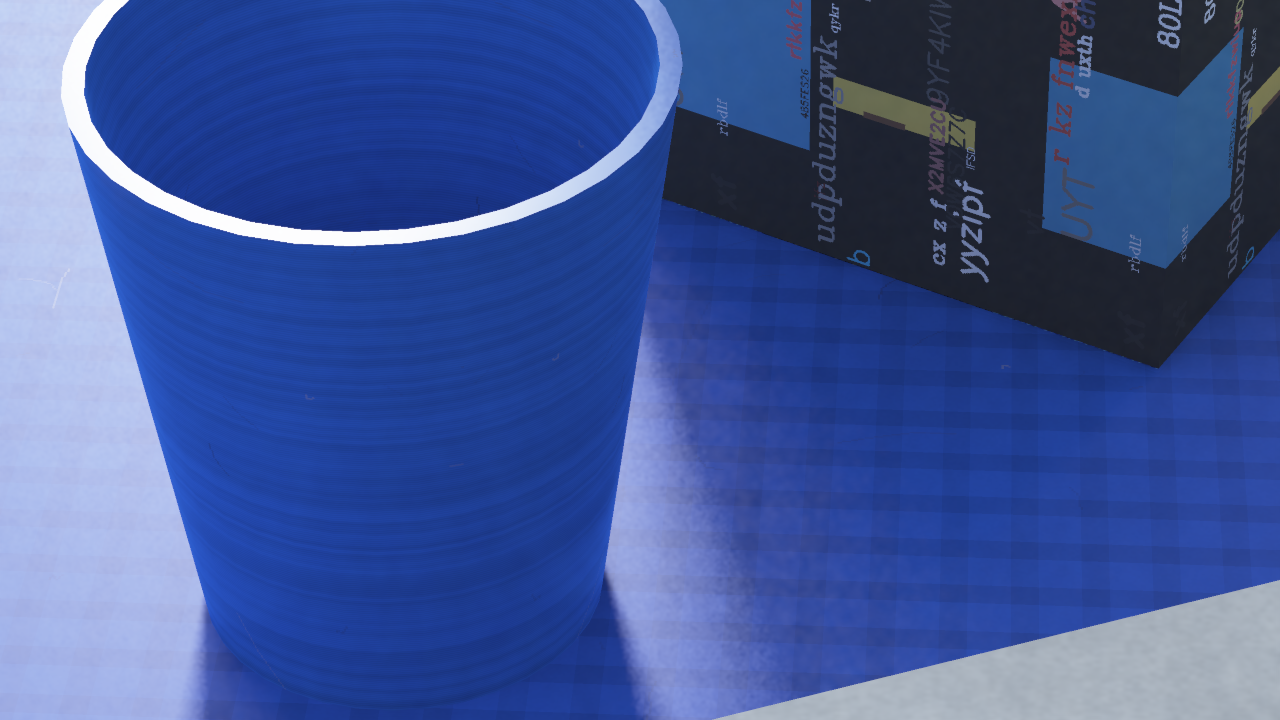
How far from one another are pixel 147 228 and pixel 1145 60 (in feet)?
0.527

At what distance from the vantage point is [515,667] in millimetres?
608

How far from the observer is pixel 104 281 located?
2.262ft

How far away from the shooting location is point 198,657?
0.616 metres

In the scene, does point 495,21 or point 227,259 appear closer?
point 227,259

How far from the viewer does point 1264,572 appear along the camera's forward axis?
2.059 feet

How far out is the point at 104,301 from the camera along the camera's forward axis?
2.248 feet

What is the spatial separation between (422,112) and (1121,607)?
0.123m

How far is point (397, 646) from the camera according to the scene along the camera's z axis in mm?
597

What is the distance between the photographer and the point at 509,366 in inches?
22.24

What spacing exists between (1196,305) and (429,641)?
145 millimetres

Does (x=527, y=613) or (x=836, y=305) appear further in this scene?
(x=836, y=305)

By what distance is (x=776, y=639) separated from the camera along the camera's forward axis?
0.617 metres

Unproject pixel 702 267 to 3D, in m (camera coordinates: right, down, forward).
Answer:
(0.010, -0.015, 0.690)

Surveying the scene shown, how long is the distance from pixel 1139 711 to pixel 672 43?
0.283 m

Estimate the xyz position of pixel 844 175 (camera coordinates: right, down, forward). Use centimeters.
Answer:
(3.2, -2.9, 68.0)

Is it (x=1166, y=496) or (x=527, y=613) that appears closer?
(x=527, y=613)
